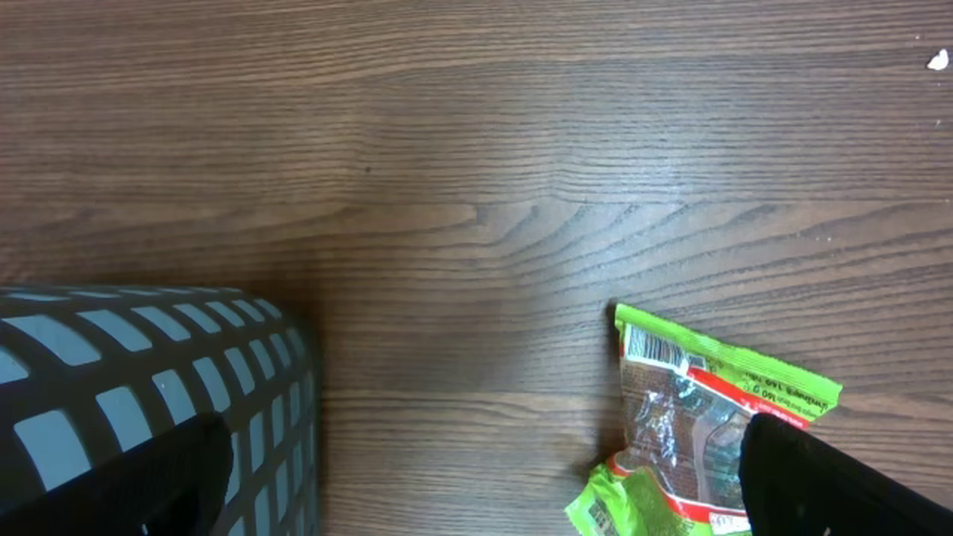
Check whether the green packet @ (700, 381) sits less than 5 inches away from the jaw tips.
no

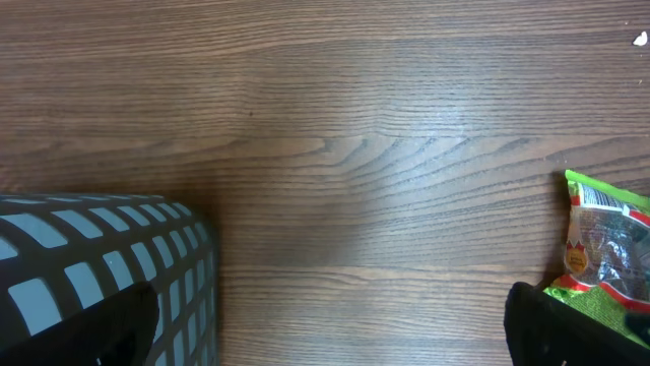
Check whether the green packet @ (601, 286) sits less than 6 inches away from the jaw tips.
no

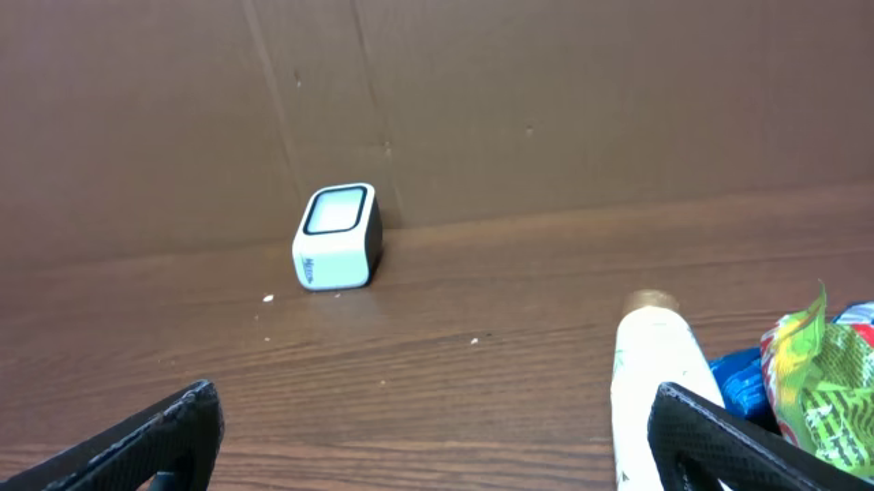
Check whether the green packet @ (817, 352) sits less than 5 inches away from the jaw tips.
no

